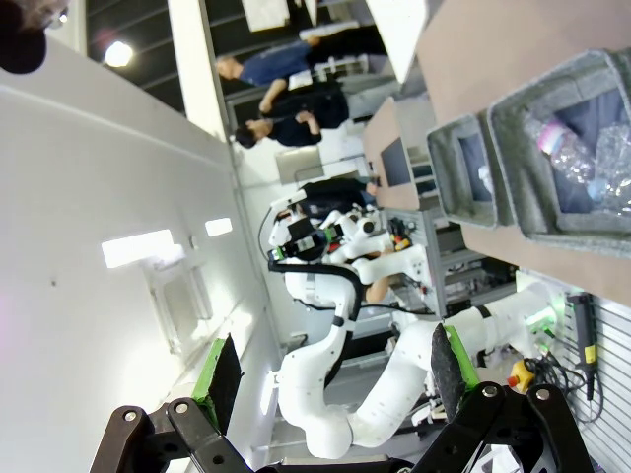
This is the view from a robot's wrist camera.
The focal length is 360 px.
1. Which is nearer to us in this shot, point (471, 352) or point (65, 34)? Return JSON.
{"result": "point (471, 352)"}
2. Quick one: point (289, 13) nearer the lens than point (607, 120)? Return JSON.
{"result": false}
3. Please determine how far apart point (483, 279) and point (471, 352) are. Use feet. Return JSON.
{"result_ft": 6.5}
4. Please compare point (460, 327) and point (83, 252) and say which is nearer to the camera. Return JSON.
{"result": "point (460, 327)"}
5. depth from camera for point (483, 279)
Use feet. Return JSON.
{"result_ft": 8.3}
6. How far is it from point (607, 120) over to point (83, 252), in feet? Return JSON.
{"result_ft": 7.6}
